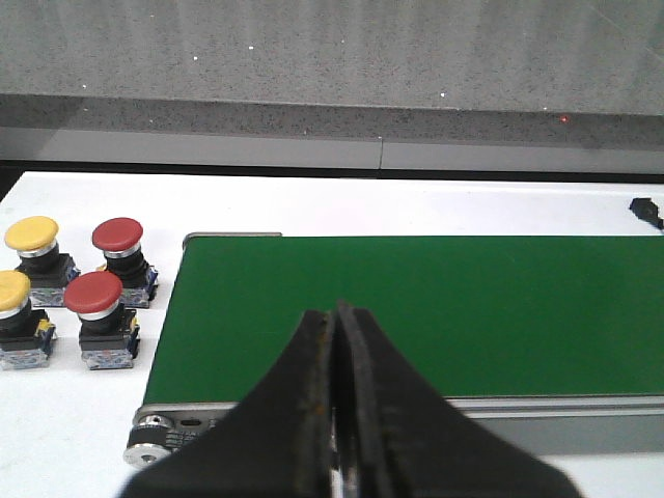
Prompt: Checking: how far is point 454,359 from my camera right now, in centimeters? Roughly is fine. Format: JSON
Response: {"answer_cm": 33}

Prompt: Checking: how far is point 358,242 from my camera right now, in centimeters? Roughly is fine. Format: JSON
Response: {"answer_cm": 41}

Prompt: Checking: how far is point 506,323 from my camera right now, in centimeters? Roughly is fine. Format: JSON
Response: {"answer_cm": 35}

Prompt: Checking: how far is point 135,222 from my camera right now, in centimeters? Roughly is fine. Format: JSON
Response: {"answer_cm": 41}

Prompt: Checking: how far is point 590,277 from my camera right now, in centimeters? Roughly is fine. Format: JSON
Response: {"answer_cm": 39}

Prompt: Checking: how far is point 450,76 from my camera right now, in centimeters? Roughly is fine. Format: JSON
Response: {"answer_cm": 61}

